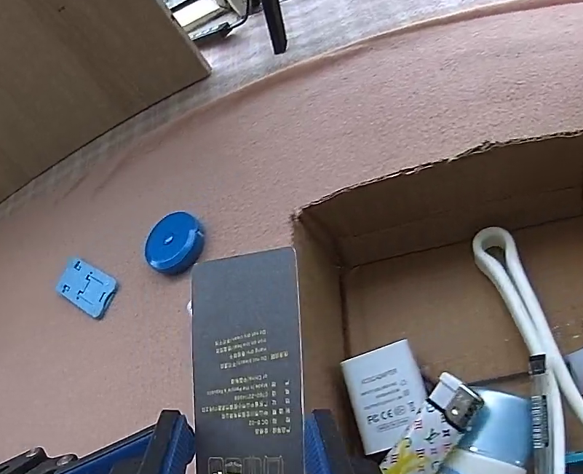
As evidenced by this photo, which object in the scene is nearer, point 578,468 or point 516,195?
point 578,468

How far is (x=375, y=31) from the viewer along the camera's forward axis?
14.78 inches

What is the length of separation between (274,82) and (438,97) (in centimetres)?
14.9

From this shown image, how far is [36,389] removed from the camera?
33.8 centimetres

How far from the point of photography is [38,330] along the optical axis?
0.37m

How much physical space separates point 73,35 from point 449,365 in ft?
1.46

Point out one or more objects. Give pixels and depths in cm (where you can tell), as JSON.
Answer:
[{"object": "black card", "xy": [246, 356], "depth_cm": 13.4}, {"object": "white charger", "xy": [381, 392], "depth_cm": 19.3}, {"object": "cardboard box", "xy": [319, 312], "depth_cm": 21.4}, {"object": "long white cord", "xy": [526, 327]}]

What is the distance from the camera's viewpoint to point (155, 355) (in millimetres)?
299

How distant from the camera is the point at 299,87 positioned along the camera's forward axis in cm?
36.9

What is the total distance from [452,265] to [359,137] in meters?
0.12

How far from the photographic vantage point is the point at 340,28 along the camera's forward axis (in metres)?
0.40

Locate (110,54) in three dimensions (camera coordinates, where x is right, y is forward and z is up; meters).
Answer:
(-0.179, 0.414, 0.196)

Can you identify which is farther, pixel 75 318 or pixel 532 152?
pixel 75 318

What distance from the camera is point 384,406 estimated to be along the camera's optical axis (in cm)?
19.1

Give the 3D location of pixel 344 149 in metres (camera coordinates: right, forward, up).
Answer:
(0.038, 0.316, 0.063)

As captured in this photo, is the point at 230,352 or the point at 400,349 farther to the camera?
the point at 400,349

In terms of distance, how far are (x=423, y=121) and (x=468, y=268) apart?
118 mm

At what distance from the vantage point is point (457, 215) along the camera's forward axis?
0.23m
